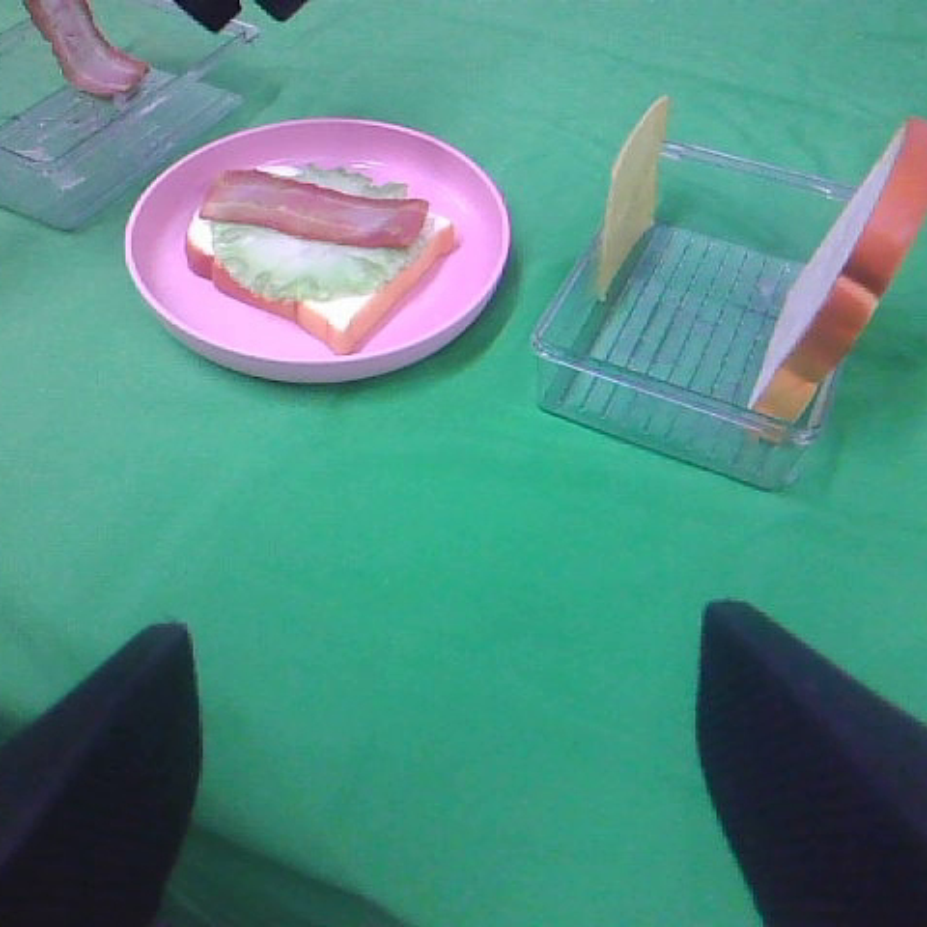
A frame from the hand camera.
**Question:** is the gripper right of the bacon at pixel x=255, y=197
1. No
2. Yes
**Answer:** 2

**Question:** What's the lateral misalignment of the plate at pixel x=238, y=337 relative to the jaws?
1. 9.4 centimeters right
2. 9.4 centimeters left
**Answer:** 2

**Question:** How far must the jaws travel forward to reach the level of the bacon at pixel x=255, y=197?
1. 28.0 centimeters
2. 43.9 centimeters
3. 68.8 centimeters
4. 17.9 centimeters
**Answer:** 2

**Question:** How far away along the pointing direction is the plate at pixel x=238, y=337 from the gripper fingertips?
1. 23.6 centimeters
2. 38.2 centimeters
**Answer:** 2

